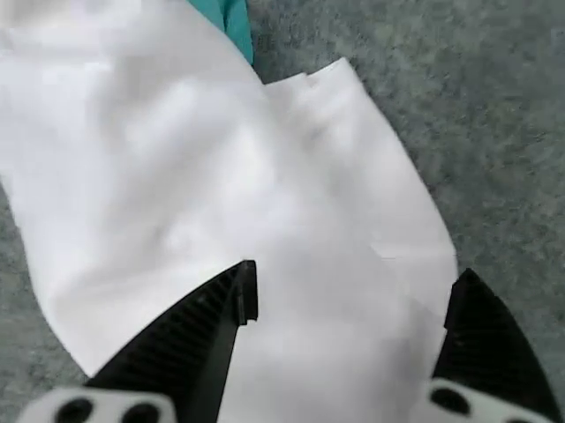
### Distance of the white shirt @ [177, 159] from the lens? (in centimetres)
15.8 centimeters

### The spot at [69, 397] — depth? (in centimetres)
7.3 centimeters

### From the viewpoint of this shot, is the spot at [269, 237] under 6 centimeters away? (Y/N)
N

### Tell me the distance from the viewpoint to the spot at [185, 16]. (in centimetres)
16.2 centimeters

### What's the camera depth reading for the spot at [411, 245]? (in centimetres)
17.6 centimeters

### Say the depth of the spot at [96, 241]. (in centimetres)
16.1 centimeters

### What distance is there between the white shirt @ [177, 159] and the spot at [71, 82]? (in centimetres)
4.8 centimeters

